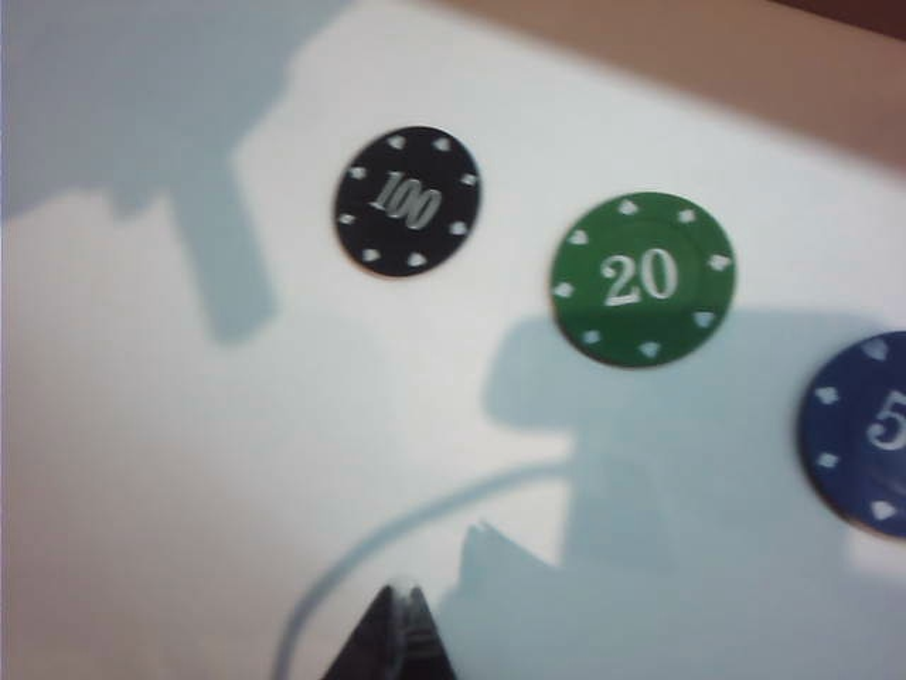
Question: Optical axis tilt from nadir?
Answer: 20°

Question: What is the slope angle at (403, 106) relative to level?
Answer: 0°

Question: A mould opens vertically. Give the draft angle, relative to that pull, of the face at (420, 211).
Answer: 89°

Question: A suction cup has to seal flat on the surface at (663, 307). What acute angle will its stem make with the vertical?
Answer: 1°

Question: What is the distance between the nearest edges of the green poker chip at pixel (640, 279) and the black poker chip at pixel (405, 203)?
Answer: 2.2 centimeters

